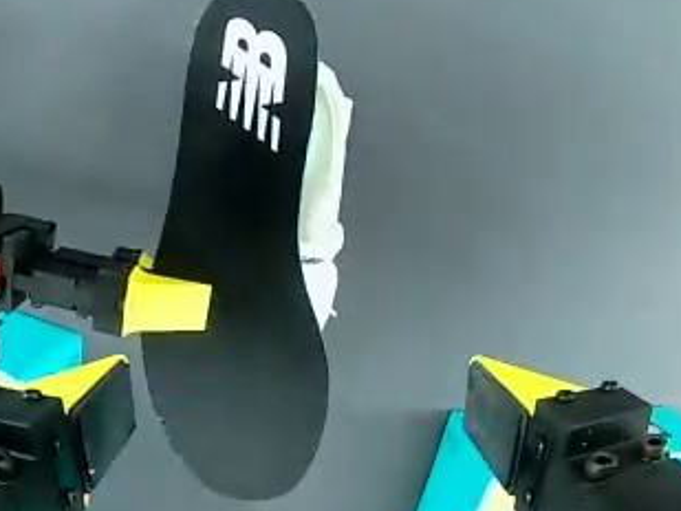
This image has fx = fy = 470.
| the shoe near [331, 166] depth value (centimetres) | 37 |
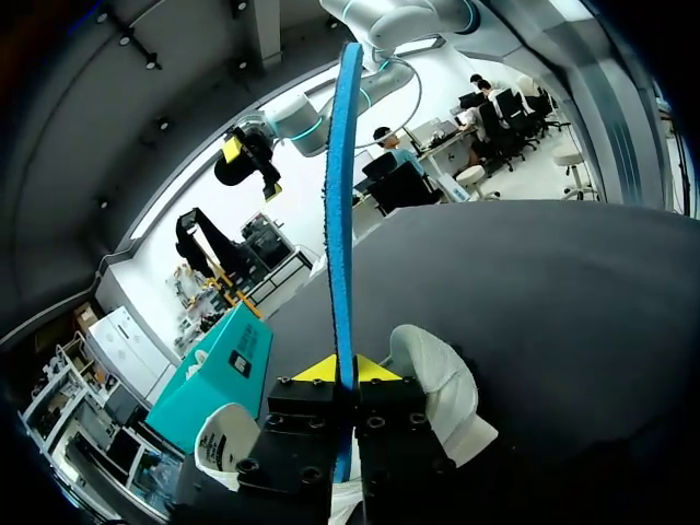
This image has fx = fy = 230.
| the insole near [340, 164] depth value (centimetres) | 7 |
